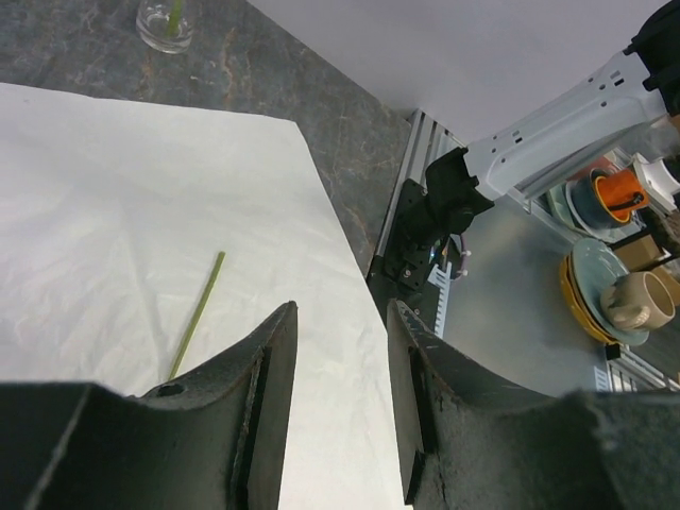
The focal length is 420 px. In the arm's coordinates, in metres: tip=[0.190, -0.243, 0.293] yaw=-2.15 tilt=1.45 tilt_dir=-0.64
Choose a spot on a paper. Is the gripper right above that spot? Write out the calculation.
Paper: at (123, 193)
Spot straight below the gripper: (190, 427)
Offset right in the image ~ -0.110 m
Offset up in the image ~ 0.215 m
Image right, in the arm's axes = (cos(yaw), sin(yaw)) = (cos(-2.15), sin(-2.15)) = (-0.547, -0.837)
Image up, in the arm's axes = (-sin(yaw), cos(yaw)) = (0.837, -0.547)
Move = offset right * image right + offset up * image up = -0.110 * (-0.547, -0.837) + 0.215 * (0.837, -0.547) = (0.240, -0.026) m
Goal = tip + move = (0.190, -0.243) + (0.240, -0.026) = (0.430, -0.269) m
Distance to move = sqrt(0.240**2 + (-0.026)**2) = 0.241 m
Lined up (within 0.02 m)? 0.241 >= 0.02, so no
